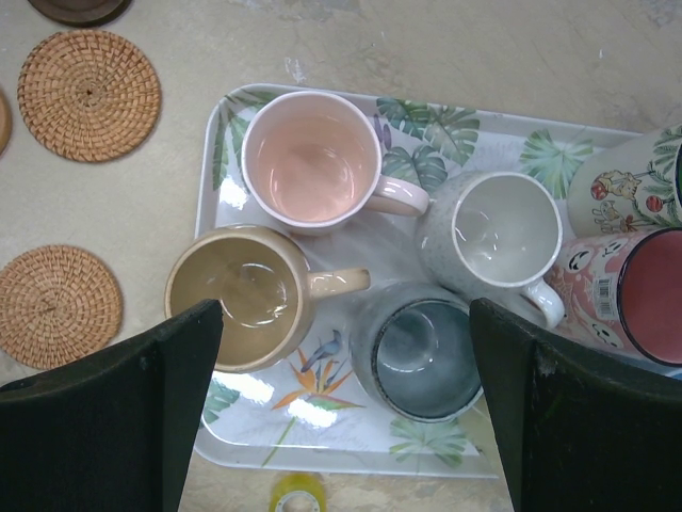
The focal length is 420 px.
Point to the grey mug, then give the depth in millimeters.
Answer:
[501, 229], 356 millimeters

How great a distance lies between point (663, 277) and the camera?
0.993 feet

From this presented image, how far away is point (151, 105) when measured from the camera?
33.8cm

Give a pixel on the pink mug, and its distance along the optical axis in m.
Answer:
[314, 161], 0.337 m

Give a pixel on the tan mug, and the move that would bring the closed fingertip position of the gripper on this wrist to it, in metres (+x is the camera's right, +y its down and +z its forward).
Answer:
(240, 293), offset (-0.084, 0.010, 0.180)

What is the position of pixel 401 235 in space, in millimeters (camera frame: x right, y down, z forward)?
(45, -22, 356)

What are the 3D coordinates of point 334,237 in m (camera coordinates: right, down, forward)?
(-0.012, -0.020, 0.350)

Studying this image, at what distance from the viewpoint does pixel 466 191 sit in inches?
10.72

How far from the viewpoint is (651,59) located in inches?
15.48

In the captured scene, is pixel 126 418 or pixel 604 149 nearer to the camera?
pixel 126 418

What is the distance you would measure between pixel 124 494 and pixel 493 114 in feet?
1.203

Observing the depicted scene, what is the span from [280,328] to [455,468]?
0.656 feet

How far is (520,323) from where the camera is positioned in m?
0.115

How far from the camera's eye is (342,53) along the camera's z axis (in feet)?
1.182

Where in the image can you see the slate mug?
(421,352)

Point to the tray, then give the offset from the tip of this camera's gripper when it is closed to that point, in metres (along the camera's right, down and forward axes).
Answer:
(224, 181), offset (-0.101, -0.081, 0.195)

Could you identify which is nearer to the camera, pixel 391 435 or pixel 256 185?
pixel 256 185

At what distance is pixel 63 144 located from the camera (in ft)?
1.083

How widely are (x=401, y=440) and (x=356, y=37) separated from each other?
0.349m

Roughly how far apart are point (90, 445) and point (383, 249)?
293mm

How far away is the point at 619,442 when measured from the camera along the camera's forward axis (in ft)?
0.222
